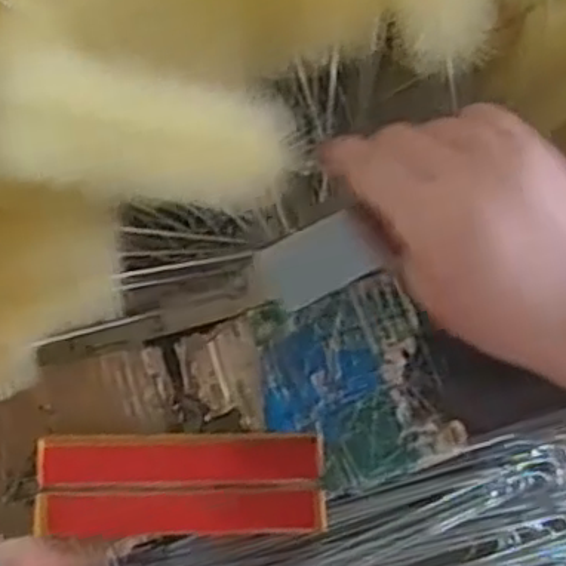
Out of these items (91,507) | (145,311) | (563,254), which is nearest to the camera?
(563,254)

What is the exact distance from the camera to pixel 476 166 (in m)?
0.323

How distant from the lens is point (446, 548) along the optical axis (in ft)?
1.522

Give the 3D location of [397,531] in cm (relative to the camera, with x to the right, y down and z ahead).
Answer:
(6.1, 13.2, 46.1)

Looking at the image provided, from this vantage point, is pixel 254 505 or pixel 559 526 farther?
pixel 559 526

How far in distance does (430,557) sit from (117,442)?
0.177 meters

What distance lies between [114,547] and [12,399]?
91 mm

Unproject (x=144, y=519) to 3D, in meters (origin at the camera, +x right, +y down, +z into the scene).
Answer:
(-0.067, 0.115, 0.413)

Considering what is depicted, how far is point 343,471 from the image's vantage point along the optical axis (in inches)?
17.25

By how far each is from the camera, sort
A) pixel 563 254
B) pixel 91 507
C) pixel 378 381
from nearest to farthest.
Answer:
pixel 563 254 < pixel 91 507 < pixel 378 381

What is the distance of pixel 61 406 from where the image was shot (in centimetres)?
43.3

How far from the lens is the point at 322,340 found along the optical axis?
0.460 metres

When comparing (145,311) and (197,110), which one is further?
(145,311)

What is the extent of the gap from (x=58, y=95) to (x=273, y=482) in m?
0.230

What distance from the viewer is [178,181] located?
0.305 metres

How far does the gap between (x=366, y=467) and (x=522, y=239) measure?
0.539ft

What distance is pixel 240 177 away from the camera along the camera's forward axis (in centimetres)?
31.5

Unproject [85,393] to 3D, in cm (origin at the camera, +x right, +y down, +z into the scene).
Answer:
(-10.2, 5.7, 43.6)

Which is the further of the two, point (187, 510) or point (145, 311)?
point (145, 311)

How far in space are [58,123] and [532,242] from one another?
0.590ft

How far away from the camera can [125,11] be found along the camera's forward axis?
359 millimetres

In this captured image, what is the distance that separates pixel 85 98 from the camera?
0.914 ft

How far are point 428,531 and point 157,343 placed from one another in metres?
0.176
